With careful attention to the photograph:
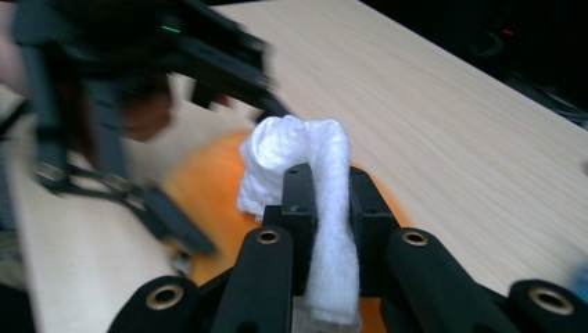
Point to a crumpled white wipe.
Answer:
(305,160)

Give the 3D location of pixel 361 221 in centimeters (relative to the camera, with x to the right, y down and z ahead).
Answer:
(1.7, 1.3, 7.4)

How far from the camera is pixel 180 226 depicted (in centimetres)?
11.8

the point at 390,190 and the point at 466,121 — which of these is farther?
the point at 466,121

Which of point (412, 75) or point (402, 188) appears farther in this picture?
point (412, 75)

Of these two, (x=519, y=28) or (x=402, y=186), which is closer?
(x=402, y=186)

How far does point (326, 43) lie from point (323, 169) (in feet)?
1.398

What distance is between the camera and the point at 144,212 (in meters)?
0.123

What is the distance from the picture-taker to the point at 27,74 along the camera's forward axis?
0.118 metres

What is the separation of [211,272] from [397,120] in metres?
0.313

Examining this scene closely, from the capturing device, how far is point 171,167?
0.267 meters

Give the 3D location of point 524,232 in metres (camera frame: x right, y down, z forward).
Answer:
(0.211, 0.060, 0.272)

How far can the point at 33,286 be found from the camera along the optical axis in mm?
188

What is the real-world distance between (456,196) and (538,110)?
25.8cm

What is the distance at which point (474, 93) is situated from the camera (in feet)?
1.416

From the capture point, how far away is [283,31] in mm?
481

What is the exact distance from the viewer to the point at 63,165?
4.50 inches

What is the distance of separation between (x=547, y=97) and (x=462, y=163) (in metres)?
2.026
